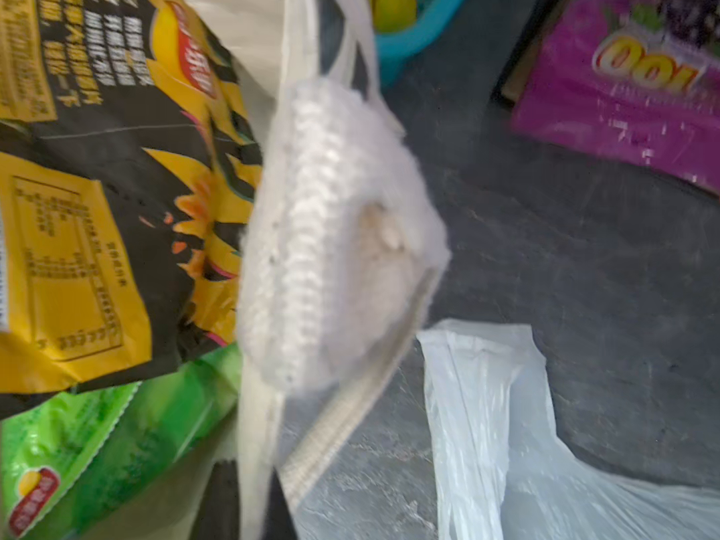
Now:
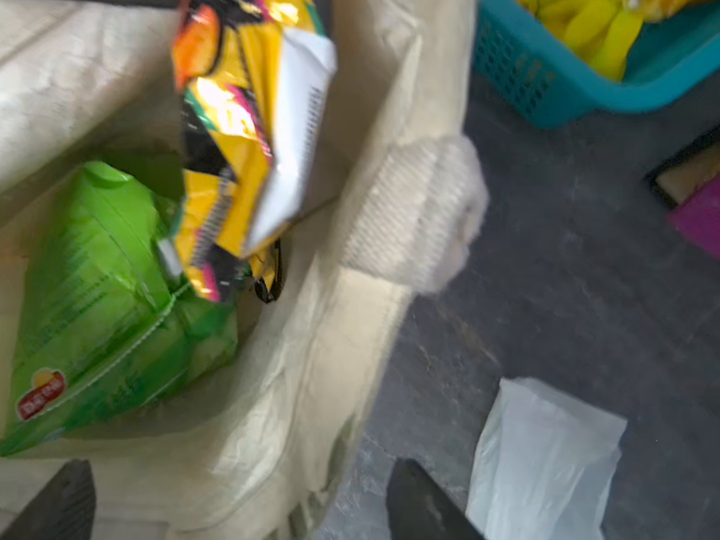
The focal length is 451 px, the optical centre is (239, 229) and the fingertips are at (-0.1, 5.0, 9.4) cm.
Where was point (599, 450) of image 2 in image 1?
[518, 363]
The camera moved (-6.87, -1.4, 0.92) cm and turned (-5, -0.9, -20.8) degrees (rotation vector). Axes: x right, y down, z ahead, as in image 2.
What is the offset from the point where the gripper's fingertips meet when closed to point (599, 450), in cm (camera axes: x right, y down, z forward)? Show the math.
Same point in image 1: (518, 363)
Lens distortion: small
Corrected for the turn = (518, 363) rotated by (5, 0.9, 20.8) degrees = (461, 412)
Shift in x = 461 − 599 = -138 px
Pixels from centre = 461 − 239 = 222 px
Depth = (focal length × move right − pixels from centre × move ahead) ÷ shift = (451 × (-6.87) − 222 × 0.92) ÷ (-138) = (-3098.37 − 204.24) ÷ (-138) = -3302.61 ÷ (-138) = 23.9 cm
Right of the camera ≈ 19.1 cm
Down from the camera ≈ 11.1 cm
From the fingertips = (right, down, depth) − fingertips = (19.1, 11.1, 23.9) − (-0.1, 5.0, 9.4) = (19.2, 6.1, 14.5) cm
Is that point where the fingertips would close? no
